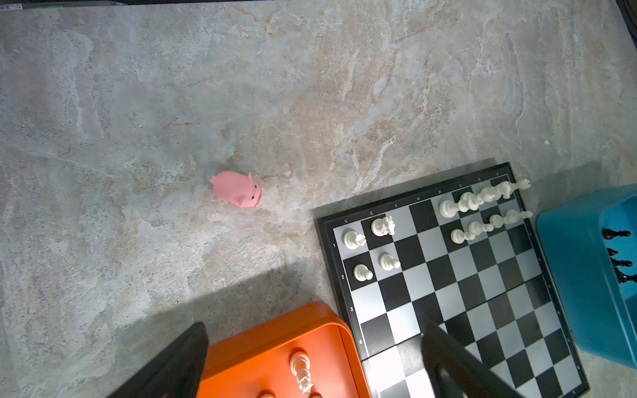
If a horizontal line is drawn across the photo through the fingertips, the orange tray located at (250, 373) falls below it.
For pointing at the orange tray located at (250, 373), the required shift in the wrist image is down.
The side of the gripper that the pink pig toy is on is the left.
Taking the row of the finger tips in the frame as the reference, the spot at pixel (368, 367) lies below it.
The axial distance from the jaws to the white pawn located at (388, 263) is 0.12m.
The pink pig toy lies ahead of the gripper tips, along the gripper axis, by 0.14m.
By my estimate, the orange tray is 0.22m from the camera.
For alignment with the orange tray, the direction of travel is left.
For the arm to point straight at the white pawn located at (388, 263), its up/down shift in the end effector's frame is 0.07m down.
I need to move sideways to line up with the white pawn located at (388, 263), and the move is 0.08m to the right.
